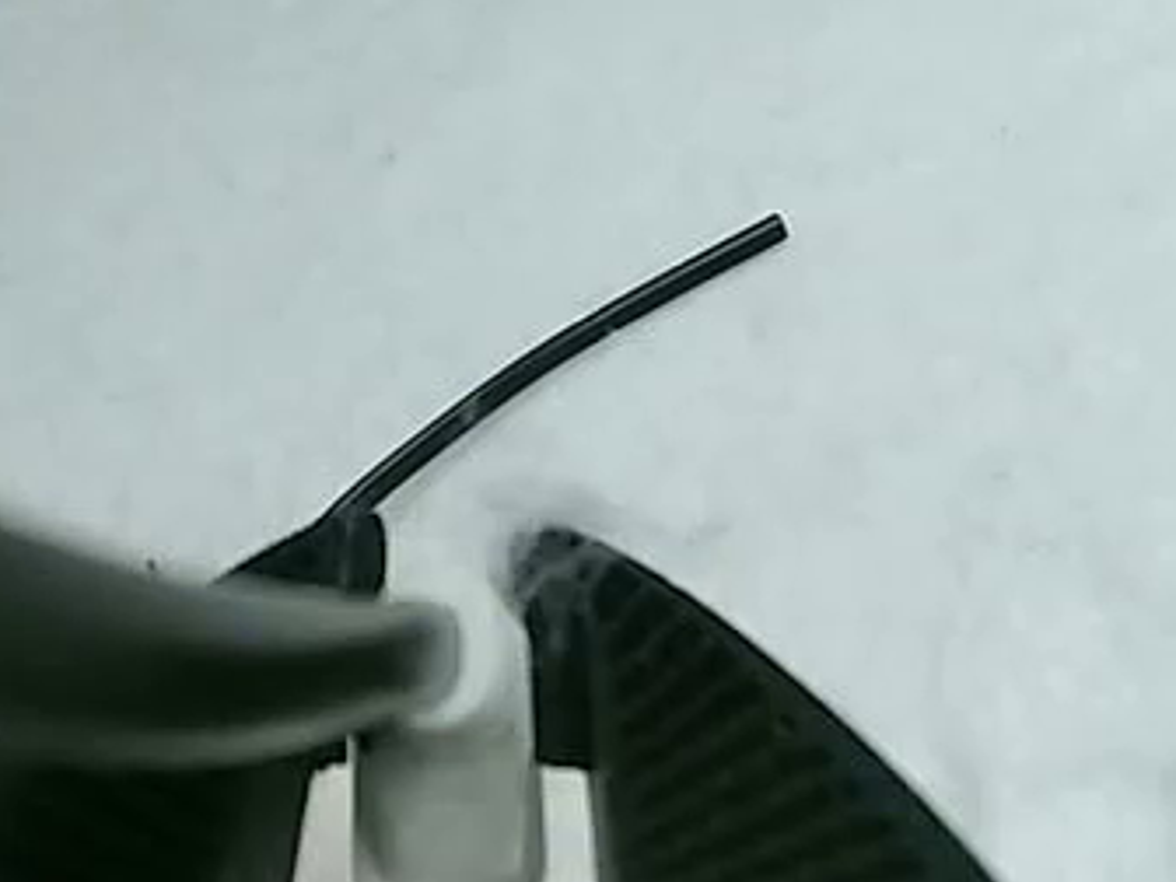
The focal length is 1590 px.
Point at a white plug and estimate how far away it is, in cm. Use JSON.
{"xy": [442, 813], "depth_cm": 11.9}
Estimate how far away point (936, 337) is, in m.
0.27
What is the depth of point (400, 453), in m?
0.28
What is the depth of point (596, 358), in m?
0.29
